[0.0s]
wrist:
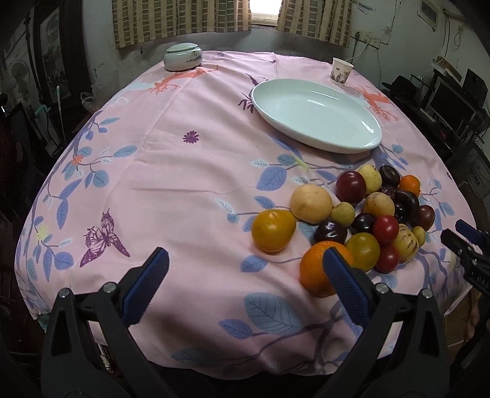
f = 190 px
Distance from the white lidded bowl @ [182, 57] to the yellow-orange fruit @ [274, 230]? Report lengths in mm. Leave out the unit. 607
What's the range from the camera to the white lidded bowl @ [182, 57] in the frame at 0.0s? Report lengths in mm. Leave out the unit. 463
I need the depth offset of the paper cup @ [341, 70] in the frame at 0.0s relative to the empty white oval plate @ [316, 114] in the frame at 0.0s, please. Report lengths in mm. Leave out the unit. 112
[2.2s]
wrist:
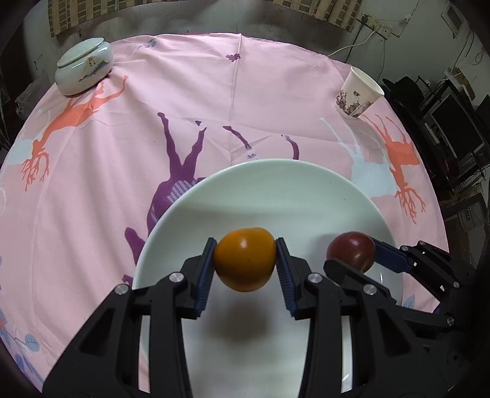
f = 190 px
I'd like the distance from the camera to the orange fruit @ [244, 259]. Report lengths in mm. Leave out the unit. 96
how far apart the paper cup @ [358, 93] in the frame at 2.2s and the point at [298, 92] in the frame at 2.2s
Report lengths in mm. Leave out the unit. 107
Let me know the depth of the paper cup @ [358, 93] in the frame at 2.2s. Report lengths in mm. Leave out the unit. 232
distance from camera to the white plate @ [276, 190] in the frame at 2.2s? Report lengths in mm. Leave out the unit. 171
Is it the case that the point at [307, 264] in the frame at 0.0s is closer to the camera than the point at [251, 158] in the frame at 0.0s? yes
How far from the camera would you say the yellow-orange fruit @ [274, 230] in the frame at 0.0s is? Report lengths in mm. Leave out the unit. 154
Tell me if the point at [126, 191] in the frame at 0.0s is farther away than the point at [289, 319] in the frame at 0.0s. yes
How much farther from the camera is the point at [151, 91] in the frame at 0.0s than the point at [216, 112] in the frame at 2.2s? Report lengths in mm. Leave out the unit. 163
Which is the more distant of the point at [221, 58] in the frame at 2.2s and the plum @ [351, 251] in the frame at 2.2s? point at [221, 58] in the frame at 2.2s
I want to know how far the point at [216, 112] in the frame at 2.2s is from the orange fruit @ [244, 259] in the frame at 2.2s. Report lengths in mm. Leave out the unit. 199
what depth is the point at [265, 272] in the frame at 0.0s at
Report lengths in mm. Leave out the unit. 148
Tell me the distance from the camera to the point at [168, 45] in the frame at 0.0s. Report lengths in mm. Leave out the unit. 902
